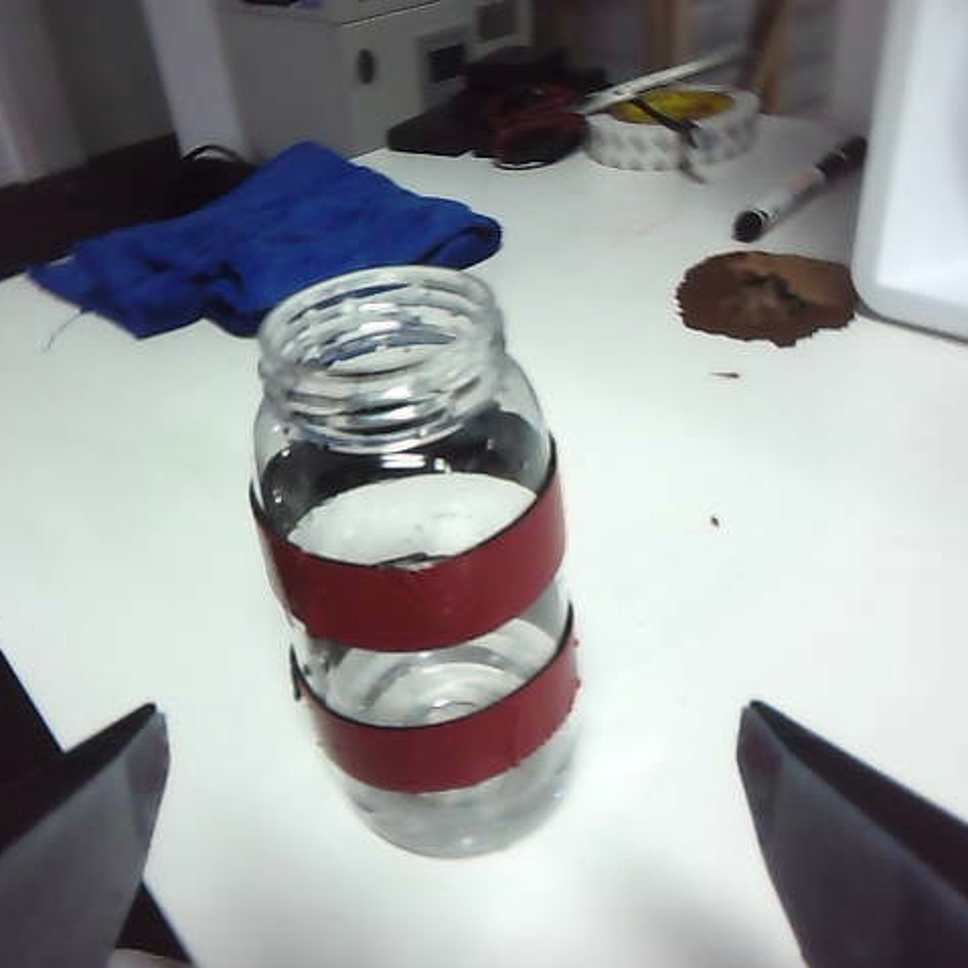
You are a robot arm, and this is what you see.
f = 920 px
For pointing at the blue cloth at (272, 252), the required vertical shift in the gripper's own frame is down.
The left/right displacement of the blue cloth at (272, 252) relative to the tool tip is 8.0 cm left.
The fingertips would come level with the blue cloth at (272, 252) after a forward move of 38.7 cm.
